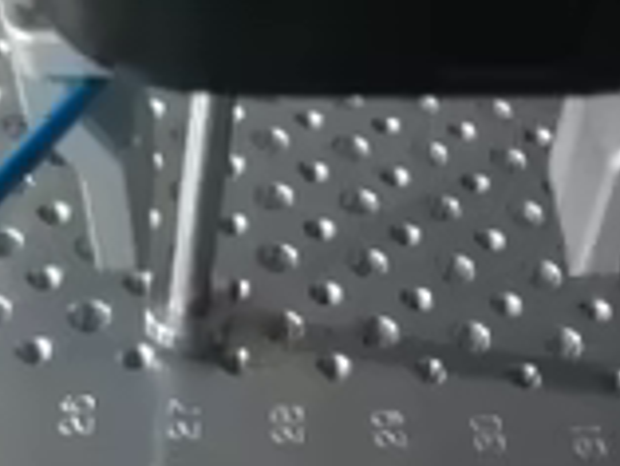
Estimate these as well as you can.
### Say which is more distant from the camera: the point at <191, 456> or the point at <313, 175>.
the point at <313, 175>

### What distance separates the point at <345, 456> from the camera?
22.8 cm

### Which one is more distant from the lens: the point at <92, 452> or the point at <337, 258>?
the point at <337, 258>

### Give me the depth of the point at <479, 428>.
23.8 cm

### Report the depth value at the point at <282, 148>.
29.3 cm

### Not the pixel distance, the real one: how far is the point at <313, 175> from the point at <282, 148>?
1.1 cm

